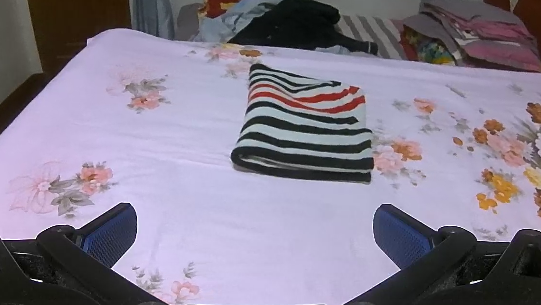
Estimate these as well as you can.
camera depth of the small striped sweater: 564 mm.
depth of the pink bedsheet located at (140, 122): 625 mm.
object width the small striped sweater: 200 mm.
